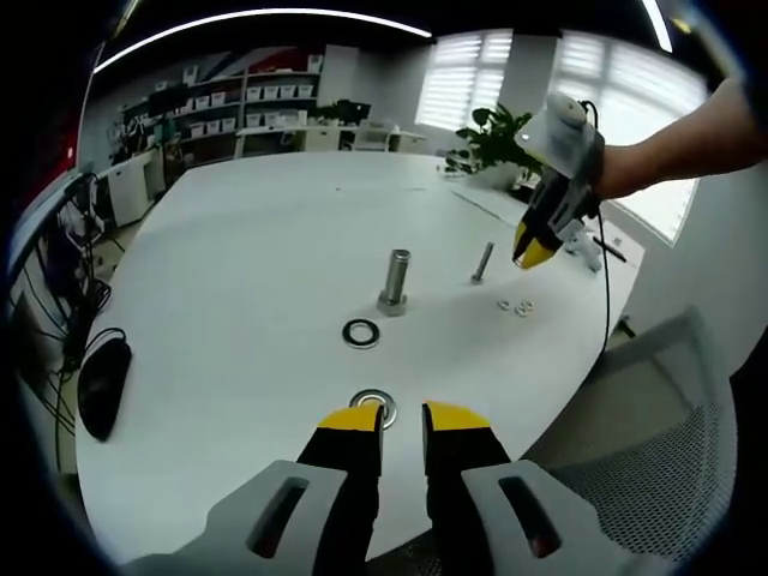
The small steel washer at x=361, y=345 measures 3.6 cm across.
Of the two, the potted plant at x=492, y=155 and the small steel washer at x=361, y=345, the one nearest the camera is the small steel washer.
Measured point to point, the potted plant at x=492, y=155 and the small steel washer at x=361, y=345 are 93.7 cm apart.
